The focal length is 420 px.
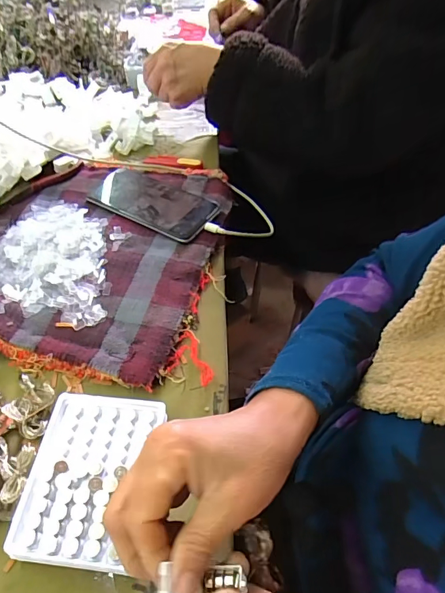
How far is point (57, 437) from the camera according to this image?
12.46 inches

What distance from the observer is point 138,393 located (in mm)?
364

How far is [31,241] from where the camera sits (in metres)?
0.471

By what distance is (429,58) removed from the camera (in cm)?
56.9

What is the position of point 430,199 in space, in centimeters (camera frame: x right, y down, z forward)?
(34.9, -15.2, 79.0)

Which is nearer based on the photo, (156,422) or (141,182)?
(156,422)

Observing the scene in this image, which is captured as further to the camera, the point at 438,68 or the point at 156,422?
the point at 438,68

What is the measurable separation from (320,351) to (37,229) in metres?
0.359

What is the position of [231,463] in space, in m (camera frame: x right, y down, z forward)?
(0.004, 0.089, 0.208)

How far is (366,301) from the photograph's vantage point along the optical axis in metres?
0.344

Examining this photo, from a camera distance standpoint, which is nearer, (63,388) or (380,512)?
(380,512)

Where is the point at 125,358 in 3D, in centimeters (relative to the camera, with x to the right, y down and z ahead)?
(-9.2, 6.1, 37.7)

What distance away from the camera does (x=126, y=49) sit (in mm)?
864

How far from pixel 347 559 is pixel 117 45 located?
0.929 metres

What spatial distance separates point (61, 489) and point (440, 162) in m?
0.722

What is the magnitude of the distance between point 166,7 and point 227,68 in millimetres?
698

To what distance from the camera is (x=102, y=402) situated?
0.339 metres

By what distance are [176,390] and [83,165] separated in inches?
14.89

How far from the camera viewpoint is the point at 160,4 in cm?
116.9

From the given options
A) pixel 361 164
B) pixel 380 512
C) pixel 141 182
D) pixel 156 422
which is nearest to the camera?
pixel 380 512

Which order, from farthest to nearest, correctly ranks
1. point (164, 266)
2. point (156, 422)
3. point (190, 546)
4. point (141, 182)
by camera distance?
point (141, 182) > point (164, 266) > point (156, 422) > point (190, 546)

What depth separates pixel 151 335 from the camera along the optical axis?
395 millimetres

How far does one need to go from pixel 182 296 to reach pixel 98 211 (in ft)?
0.593
